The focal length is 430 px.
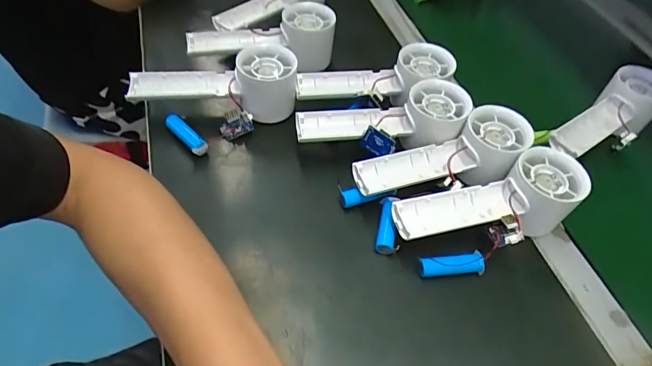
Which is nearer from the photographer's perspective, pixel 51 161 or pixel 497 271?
pixel 51 161

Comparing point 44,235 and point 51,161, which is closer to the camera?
point 51,161

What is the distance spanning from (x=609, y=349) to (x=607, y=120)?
256 mm

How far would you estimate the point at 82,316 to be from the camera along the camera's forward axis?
3.423ft

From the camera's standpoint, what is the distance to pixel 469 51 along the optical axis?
0.733 m

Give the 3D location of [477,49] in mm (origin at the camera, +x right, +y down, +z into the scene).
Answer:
(258, -228, 735)

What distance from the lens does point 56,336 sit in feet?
3.402

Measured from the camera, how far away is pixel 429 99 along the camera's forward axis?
0.406 meters

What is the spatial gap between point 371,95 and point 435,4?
0.324 m

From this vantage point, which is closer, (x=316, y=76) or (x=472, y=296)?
(x=472, y=296)

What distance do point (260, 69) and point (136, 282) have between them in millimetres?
242

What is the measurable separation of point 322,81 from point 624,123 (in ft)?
1.046

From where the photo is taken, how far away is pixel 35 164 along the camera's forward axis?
0.890 ft

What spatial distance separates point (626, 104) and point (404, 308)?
34.4cm

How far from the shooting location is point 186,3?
1.942ft

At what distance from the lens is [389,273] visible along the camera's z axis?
0.338m

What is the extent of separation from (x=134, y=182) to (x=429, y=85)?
271mm

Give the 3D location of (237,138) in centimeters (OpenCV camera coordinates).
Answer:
(-8.4, -4.3, 41.1)

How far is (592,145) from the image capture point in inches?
16.93

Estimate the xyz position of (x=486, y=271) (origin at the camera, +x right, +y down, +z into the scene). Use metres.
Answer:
(0.128, 0.071, 0.343)

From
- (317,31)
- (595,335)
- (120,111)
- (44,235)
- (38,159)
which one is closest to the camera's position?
(38,159)

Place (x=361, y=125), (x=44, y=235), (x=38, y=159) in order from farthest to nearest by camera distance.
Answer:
1. (x=44, y=235)
2. (x=361, y=125)
3. (x=38, y=159)

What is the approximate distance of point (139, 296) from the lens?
0.252 m
